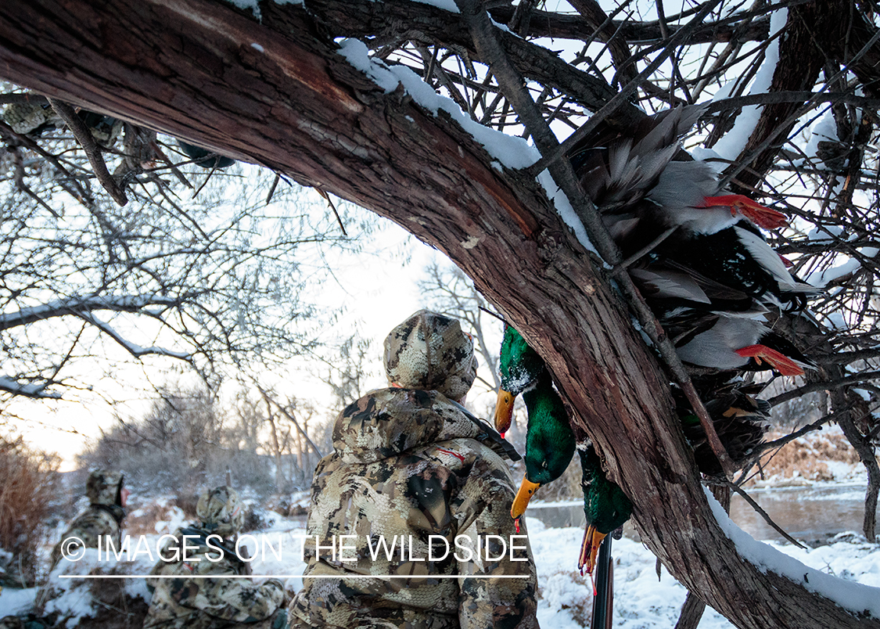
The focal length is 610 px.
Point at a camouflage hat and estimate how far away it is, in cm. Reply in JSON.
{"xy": [431, 354], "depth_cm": 147.2}
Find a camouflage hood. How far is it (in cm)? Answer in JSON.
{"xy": [407, 425], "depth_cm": 136.8}
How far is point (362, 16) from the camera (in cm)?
85.5
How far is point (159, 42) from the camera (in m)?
0.635
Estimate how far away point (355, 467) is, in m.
1.418
